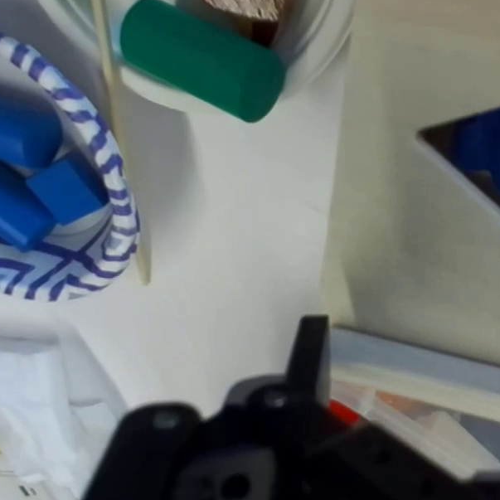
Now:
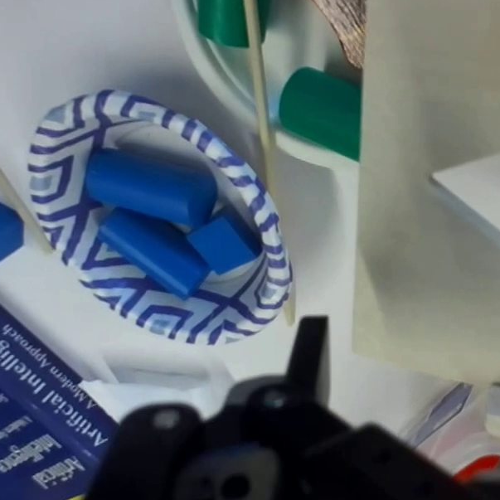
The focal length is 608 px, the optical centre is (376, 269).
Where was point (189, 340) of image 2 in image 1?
[28, 296]
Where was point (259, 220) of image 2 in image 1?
[100, 161]
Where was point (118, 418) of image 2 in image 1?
out of view
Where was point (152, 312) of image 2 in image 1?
out of view
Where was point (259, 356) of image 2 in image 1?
[108, 315]
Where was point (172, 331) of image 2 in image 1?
[8, 285]
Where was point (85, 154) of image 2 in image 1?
out of view
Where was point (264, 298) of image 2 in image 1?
[109, 250]
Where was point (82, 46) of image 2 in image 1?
out of view
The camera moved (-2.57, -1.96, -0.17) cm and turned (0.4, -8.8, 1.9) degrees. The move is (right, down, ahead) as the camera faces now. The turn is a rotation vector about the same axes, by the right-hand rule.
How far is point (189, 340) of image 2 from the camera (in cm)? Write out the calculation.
Match in image 1: (28, 296)
Lens distortion: small
Without the rotation = (28, 296) rotated by (-0.4, 8.8, -1.9) degrees = (144, 307)
Shift in x = 144 − 189 = -45 px
Pixels from centre = 144 − 376 = -232 px
Depth = (focal length × move right − pixels from centre × move ahead) ÷ shift = (608 × (-2.57) − (-232) × (-0.17)) ÷ (-45) = (-1562.56 − 39.44) ÷ (-45) = -1602 ÷ (-45) = 35.6 cm
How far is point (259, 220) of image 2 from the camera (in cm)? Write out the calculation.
Match in image 1: (100, 161)
Lens distortion: small
Without the rotation = (100, 161) rotated by (-0.4, 8.8, -1.9) degrees = (203, 178)
Shift in x = 203 − 259 = -56 px
Pixels from centre = 203 − 376 = -173 px
Depth = (focal length × move right − pixels from centre × move ahead) ÷ shift = (608 × (-2.57) − (-173) × (-0.17)) ÷ (-56) = (-1562.56 − 29.41) ÷ (-56) = -1591.97 ÷ (-56) = 28.4 cm
